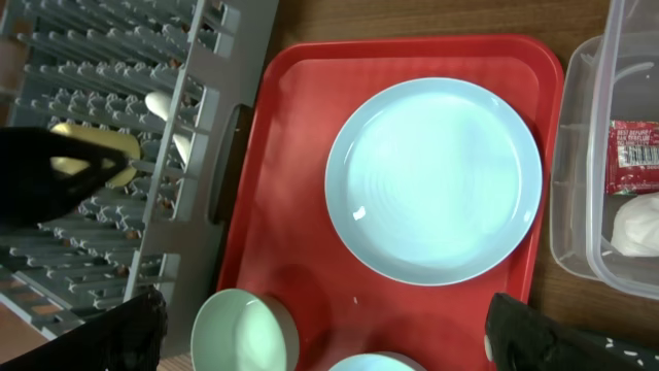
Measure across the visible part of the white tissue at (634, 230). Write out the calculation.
Actual size: about 3.8 cm
Edge pixels: (634, 198), (634, 256)
Size in the image = 256 - 198 = 58 px
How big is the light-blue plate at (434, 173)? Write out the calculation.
Actual size: about 18.6 cm
Edge pixels: (325, 181), (542, 181)
Size in the image = 542 - 325 = 217 px
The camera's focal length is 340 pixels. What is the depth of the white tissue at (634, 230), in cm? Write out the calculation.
Distance = focal length * actual size / size in the image = 340 * 3.8 / 58 = 22.3 cm
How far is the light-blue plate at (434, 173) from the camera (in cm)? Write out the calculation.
Distance = focal length * actual size / size in the image = 340 * 18.6 / 217 = 29.1 cm
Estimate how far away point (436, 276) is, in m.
0.28
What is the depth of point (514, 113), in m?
0.27
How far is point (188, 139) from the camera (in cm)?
35.5
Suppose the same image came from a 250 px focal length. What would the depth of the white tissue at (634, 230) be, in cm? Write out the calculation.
Distance = focal length * actual size / size in the image = 250 * 3.8 / 58 = 16.4 cm
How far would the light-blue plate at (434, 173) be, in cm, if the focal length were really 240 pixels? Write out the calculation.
Distance = focal length * actual size / size in the image = 240 * 18.6 / 217 = 20.6 cm
